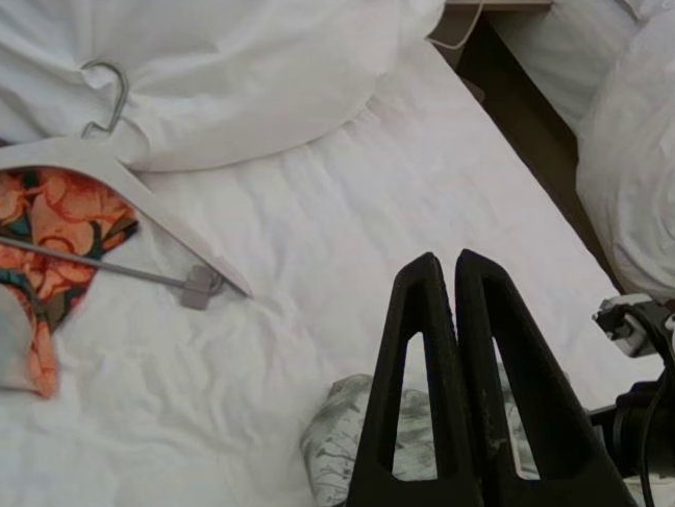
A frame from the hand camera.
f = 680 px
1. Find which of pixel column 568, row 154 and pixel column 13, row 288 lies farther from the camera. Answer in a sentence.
It would be pixel column 568, row 154.
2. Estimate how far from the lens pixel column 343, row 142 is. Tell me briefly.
Approximately 101.8 cm.
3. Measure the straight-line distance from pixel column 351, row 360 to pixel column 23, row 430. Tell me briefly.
Around 33.4 cm, point to point.
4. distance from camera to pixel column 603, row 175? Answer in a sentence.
I'd say 137.1 cm.
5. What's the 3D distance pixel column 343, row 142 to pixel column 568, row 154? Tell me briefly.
Just about 90.9 cm.
